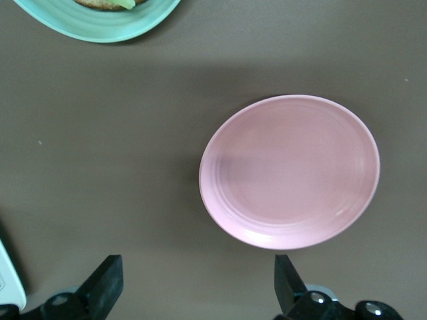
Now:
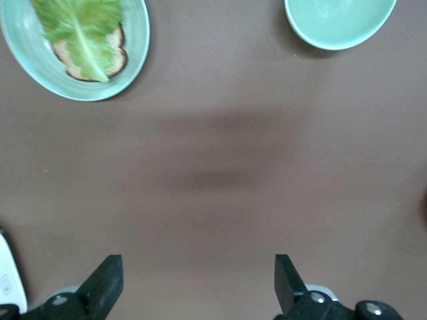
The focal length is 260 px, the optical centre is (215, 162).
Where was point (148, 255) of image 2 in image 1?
[173, 255]
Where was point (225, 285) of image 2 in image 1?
[266, 294]
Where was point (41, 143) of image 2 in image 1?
[34, 103]
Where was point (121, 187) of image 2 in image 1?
[143, 170]
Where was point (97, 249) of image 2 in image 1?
[109, 243]
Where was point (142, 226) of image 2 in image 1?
[168, 221]
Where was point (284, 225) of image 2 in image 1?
[356, 233]
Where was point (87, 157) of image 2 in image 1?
[97, 126]
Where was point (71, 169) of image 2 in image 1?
[76, 142]
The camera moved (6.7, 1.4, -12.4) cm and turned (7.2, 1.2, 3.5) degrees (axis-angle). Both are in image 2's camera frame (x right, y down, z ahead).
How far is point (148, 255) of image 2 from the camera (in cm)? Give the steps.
Same point in image 1: (173, 255)
Lens distortion: small
With the camera's turn undone = (173, 255) rotated by (-7.2, -1.2, -3.5) degrees = (172, 297)
Disparity in y = 297 - 255 = 42 px
Pixels from centre = 297 - 162 = 135 px
Depth = (focal length * move down - pixels from centre * move ahead) / disparity = (260 * 1.4 - 135 * (-12.4)) / 42 = (364 - (-1674)) / 42 = 2038 / 42 = 48.5 cm
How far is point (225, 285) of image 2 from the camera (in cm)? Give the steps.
Same point in image 1: (266, 294)
Lens distortion: small
With the camera's turn undone = (266, 294) rotated by (-7.2, -1.2, -3.5) degrees = (274, 334)
Disparity in x = 274 - 225 = 49 px
Pixels from centre = 274 - 215 = 59 px
Depth = (focal length * move right - pixels from centre * move ahead) / disparity = (260 * 6.7 - 59 * (-12.4)) / 49 = (1742 - (-731.6)) / 49 = 2473.6 / 49 = 50.5 cm
